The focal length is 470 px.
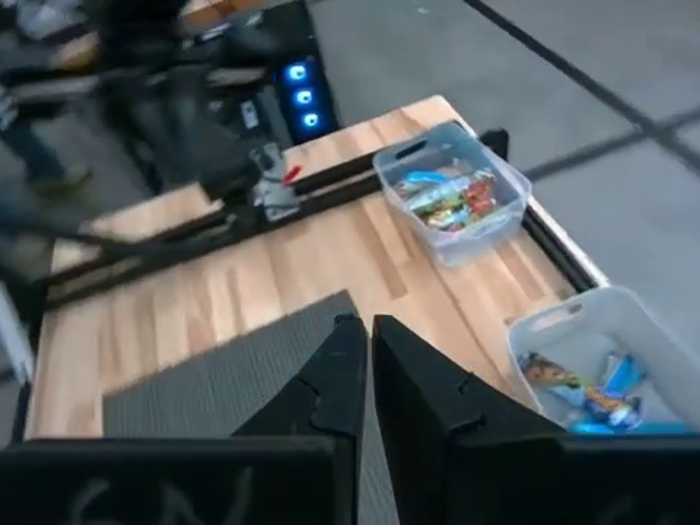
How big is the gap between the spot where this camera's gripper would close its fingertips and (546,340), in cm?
47.7

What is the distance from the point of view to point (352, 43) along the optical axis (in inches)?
114.13

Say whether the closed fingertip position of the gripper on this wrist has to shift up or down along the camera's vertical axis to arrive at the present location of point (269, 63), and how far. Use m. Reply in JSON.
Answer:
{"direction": "up", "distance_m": 0.169}

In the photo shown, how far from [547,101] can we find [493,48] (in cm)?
56.0

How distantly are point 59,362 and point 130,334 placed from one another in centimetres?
11.2

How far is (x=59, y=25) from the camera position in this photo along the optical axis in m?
1.507

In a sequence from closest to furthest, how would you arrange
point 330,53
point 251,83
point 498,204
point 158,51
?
point 158,51 → point 251,83 → point 498,204 → point 330,53

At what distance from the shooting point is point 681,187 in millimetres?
1737

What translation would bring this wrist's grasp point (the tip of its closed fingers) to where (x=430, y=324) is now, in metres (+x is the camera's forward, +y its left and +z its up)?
(0.490, -0.095, -0.060)

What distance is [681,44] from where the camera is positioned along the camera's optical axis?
2.261 m

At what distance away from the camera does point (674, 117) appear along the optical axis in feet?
6.451

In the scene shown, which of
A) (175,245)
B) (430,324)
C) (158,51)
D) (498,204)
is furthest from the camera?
(175,245)

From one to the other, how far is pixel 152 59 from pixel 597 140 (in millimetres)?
2049

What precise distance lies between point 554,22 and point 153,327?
2753 millimetres

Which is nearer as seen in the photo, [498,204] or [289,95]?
[498,204]

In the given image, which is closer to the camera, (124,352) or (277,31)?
(124,352)

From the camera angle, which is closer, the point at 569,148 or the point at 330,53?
the point at 569,148

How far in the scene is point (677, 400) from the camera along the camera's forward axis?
0.471 m

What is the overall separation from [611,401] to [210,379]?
1.491ft

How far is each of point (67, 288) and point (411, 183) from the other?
57.2 cm

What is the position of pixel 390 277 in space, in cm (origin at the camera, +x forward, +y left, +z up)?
(65.6, -5.4, -2.1)

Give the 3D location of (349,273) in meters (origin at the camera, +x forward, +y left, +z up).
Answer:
(0.674, 0.002, -0.015)

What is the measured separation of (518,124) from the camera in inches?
83.81

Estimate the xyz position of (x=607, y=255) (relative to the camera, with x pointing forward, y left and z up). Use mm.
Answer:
(1616, -862, 22)

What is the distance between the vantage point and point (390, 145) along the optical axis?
817 mm

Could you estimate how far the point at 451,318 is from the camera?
1.971ft

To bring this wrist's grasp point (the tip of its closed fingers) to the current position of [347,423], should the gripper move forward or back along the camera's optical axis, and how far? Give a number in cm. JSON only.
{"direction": "back", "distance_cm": 4.8}
